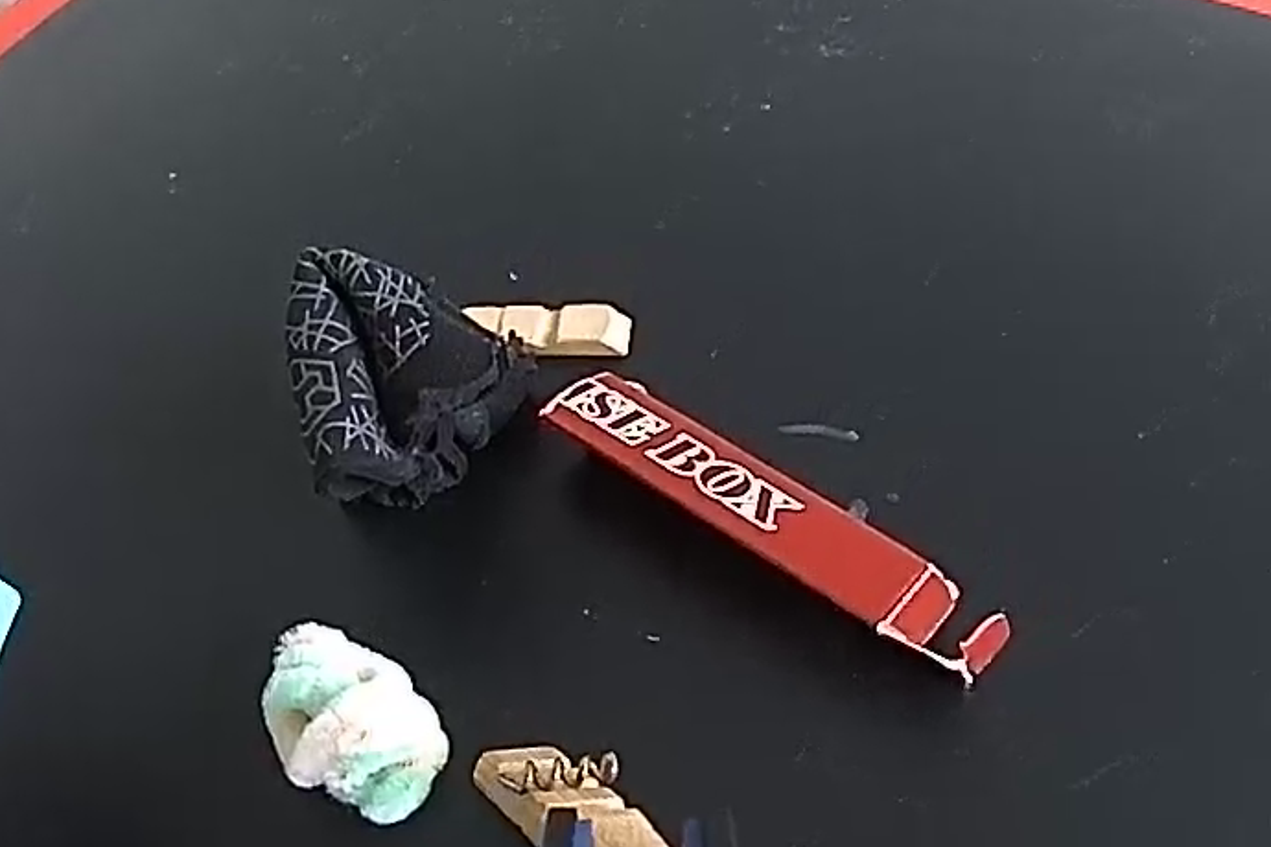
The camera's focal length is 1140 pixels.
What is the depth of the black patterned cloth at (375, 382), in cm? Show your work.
Physical size ≈ 3.6 cm
Opposite edges: (313, 472), (438, 294)
Size in pixels = √((438 - 313)² + (472 - 294)²) = 218 px
Depth = focal length × physical size / size in pixels = 1140 × 3.6 / 218 = 18.8 cm
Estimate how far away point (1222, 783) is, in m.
0.170
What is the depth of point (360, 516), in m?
0.219
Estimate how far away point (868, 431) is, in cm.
22.1
